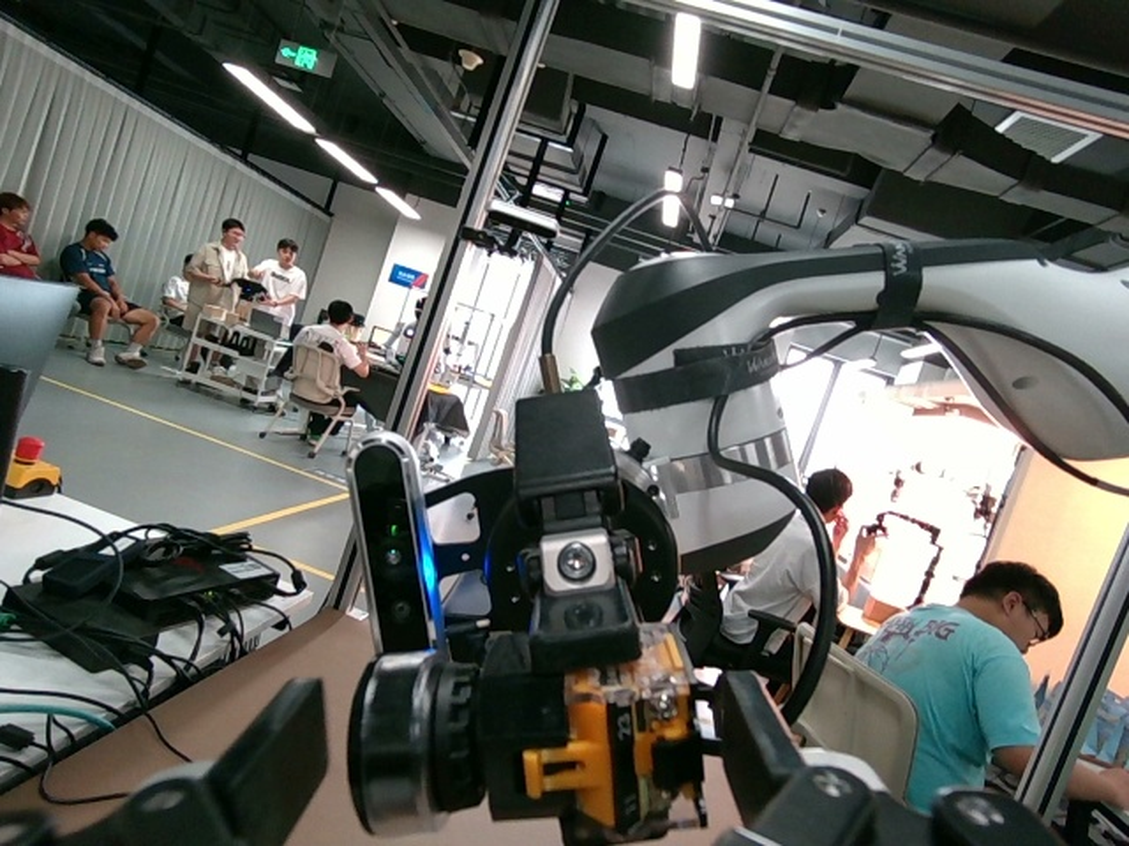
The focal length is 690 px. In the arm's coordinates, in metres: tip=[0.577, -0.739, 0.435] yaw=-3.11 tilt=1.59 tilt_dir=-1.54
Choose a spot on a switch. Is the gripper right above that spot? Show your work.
Switch: at (609, 749)
Where the gripper would land: (527, 688)
Offset right in the picture ≈ 0.019 m
Offset up in the picture ≈ -0.020 m
Picture right, in the arm's axes = (cos(yaw), sin(yaw)) = (cos(-3.11), sin(-3.11)) = (-1.000, -0.032)
Picture up, in the arm's axes = (-sin(yaw), cos(yaw)) = (0.032, -1.000)
Move = offset right × picture right + offset up × picture up = 0.019 × (-1.000, -0.032) + (-0.020) × (0.032, -1.000) = (-0.020, 0.019) m
Goal = tip + move = (0.577, -0.739) + (-0.020, 0.019) = (0.557, -0.720) m
Distance to move = √((-0.020)² + 0.019²) = 0.028 m
Lined up (within 0.02 m)? 0.028 ≥ 0.02, so no
